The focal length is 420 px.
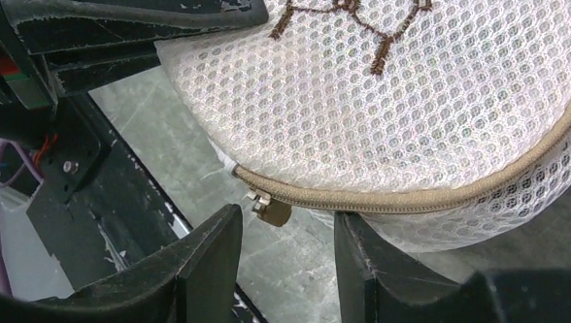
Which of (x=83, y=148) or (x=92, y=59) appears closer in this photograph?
(x=92, y=59)

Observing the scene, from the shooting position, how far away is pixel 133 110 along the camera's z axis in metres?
0.379

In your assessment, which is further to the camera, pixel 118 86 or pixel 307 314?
pixel 118 86

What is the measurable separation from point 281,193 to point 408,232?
44 millimetres

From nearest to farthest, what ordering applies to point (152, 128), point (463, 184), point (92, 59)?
point (463, 184) → point (92, 59) → point (152, 128)

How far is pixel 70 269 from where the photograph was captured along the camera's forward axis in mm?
371

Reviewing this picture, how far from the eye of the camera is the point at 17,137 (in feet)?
1.315

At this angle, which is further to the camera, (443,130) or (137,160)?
(137,160)

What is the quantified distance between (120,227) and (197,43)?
24.8 centimetres

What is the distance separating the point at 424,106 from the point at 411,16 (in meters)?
0.033

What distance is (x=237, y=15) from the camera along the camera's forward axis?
0.149m

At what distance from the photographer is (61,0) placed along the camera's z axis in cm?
12.0

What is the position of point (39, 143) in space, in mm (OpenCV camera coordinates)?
(-238, -18, 416)

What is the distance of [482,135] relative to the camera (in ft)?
0.409

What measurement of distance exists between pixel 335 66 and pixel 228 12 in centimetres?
4.3

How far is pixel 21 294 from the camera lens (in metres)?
0.402

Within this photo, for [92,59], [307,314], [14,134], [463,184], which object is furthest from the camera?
[14,134]

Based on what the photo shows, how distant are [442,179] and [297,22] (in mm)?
75

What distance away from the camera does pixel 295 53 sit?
0.481 ft

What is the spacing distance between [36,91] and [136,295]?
0.357 ft

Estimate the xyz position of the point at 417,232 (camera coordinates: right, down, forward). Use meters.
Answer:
(0.043, 0.023, 0.136)

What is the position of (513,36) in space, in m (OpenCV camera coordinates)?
(0.072, -0.039, 0.129)

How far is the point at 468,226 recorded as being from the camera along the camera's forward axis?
0.131m
